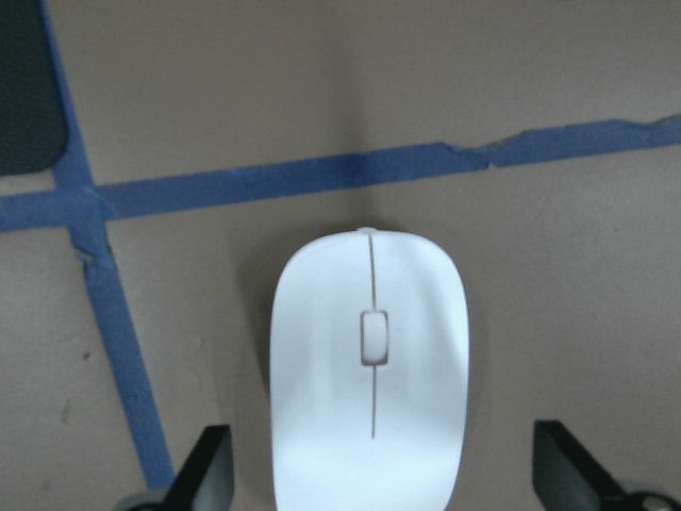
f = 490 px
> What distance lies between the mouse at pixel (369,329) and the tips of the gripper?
Approximately 0.045 m.
